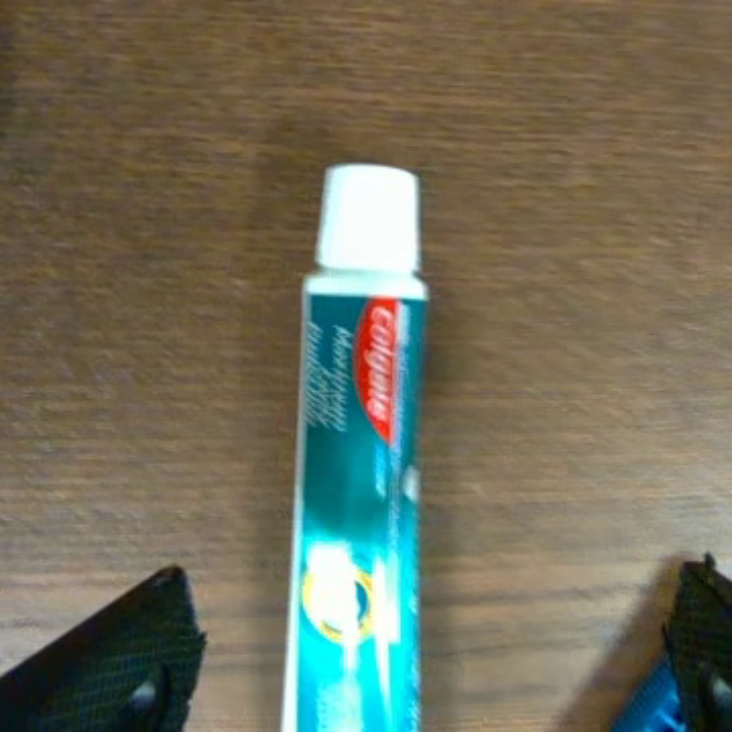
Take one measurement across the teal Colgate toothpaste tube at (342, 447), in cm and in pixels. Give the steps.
Actual size ≈ 2.1 cm
Endpoints: (299, 447), (415, 449)
Size in the image = √((415 − 299)² + (449 − 447)²) = 116 px
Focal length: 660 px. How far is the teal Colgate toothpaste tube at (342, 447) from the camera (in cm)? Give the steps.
Depth = focal length × actual size / size in the image = 660 × 2.1 / 116 = 11.9 cm
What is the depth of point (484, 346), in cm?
13.7
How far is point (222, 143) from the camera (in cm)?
13.2
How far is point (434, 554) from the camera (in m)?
0.138
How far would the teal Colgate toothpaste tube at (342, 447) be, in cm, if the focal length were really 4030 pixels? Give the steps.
Depth = focal length × actual size / size in the image = 4030 × 2.1 / 116 = 73.0 cm
